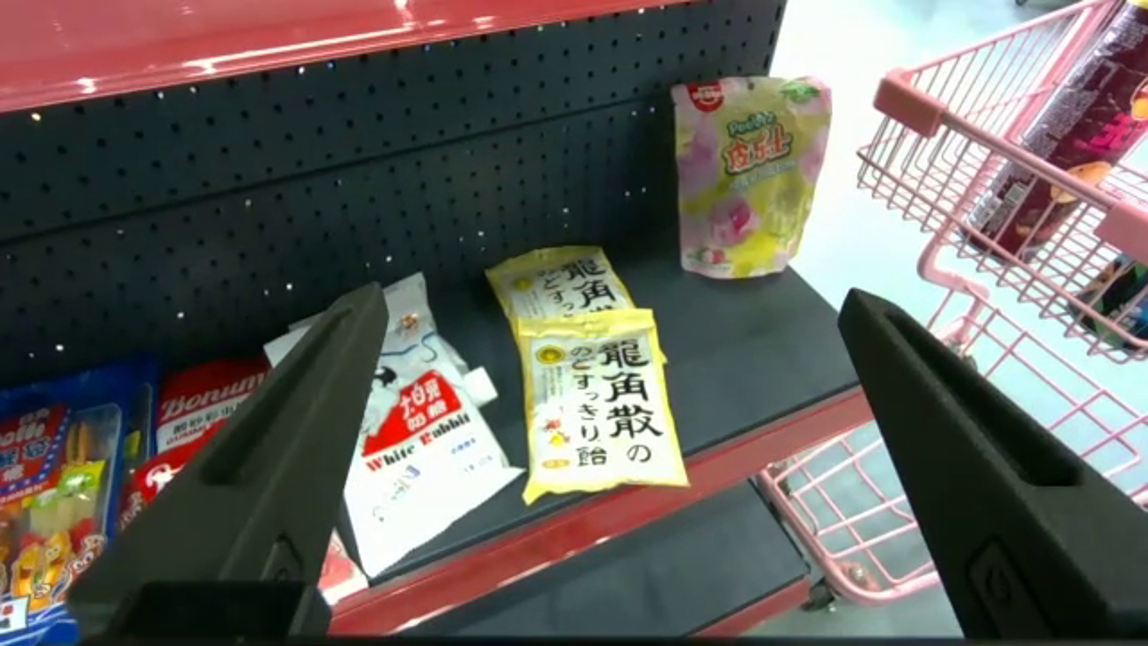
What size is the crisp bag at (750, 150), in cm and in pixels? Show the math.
Actual size: about 20.2 cm
Opposite edges: (750, 78), (750, 275)
Apparent size = 275 - 78 = 197 px
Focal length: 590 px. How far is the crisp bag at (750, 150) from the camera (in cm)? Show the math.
Depth = focal length * actual size / apparent size = 590 * 20.2 / 197 = 60.5 cm
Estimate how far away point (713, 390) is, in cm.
55.5
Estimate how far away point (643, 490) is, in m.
0.488
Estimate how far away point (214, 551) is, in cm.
6.9
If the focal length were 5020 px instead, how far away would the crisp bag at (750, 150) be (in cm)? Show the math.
Depth = focal length * actual size / apparent size = 5020 * 20.2 / 197 = 514.7 cm
